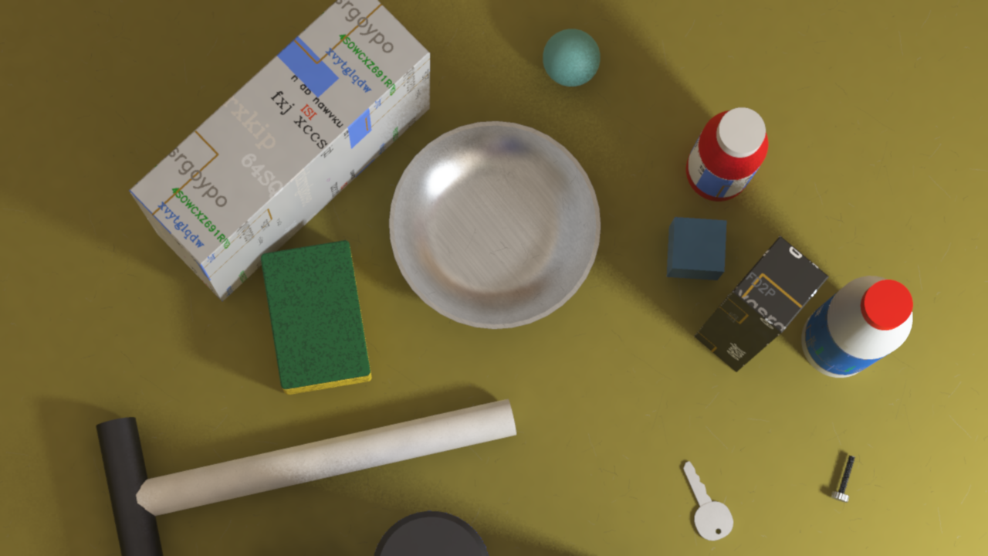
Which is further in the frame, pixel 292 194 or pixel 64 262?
pixel 64 262

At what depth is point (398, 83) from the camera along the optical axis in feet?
4.494

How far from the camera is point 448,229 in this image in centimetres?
149.6

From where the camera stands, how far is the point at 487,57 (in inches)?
59.90

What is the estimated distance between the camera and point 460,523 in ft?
4.456

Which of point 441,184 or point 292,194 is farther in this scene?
point 441,184

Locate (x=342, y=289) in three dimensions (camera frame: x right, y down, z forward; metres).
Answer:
(-0.102, 0.008, 1.453)

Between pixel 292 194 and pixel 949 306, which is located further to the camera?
pixel 949 306

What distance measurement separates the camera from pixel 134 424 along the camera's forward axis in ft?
4.769

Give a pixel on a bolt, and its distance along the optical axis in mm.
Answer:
[844, 482], 1472 mm

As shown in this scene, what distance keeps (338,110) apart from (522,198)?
0.189 metres

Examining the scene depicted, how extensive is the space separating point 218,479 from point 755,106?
1.483 feet

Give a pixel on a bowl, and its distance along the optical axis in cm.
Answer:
[495, 225], 149.8 cm

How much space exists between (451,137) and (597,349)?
17.6 cm

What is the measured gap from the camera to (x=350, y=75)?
1.366m

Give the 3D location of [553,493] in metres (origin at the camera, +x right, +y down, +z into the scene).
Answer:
(0.041, 0.146, 1.472)

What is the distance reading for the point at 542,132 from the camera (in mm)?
1514

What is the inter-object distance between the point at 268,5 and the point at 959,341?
1.754 ft

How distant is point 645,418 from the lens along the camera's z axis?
4.864 feet
